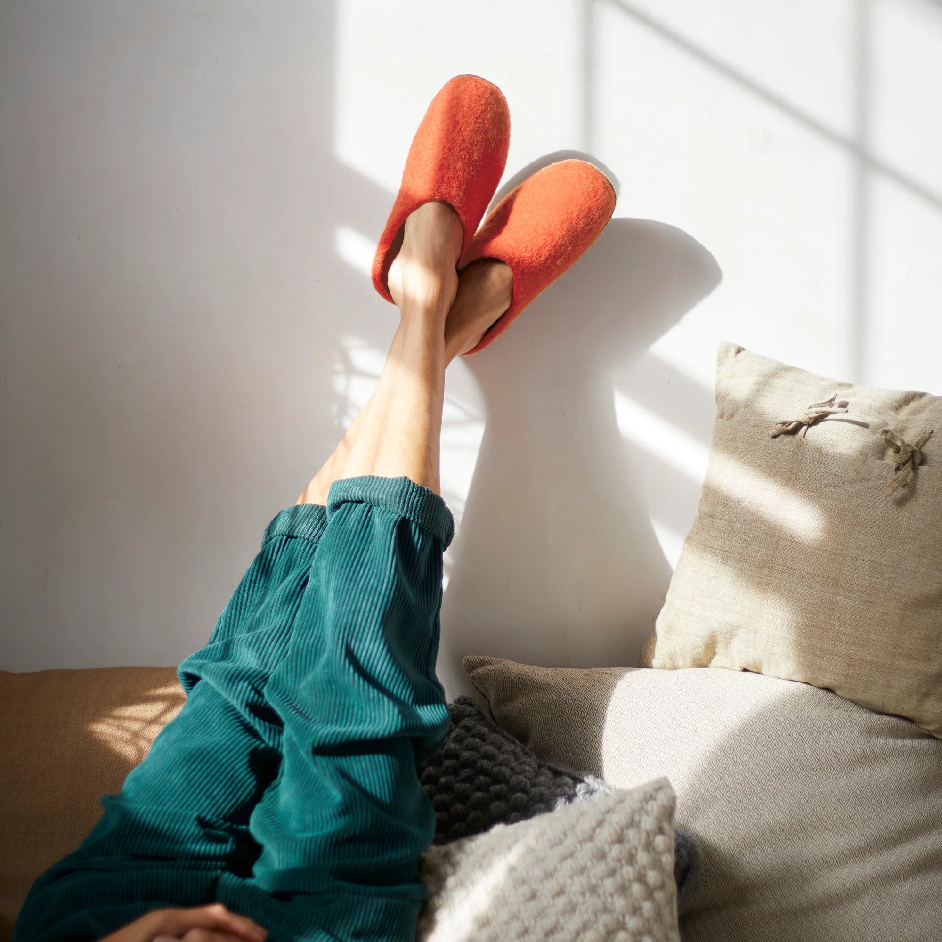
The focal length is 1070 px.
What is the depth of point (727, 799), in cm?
97.2
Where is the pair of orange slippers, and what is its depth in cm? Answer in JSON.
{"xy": [473, 182], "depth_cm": 116.5}
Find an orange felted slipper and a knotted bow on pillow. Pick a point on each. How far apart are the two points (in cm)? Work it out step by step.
Orange felted slipper: pixel (450, 162), depth ≈ 114.4 cm
Knotted bow on pillow: pixel (810, 416), depth ≈ 110.0 cm
Difference in the image plane ≈ 46.1 cm
Depth difference = 114.4 − 110.0 = 4.4 cm
Total distance = √(difference in the image plane² + depth difference²) = √(46.1² + 4.4²) = 46.3 cm
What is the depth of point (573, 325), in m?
1.241
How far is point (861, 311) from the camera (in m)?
1.244
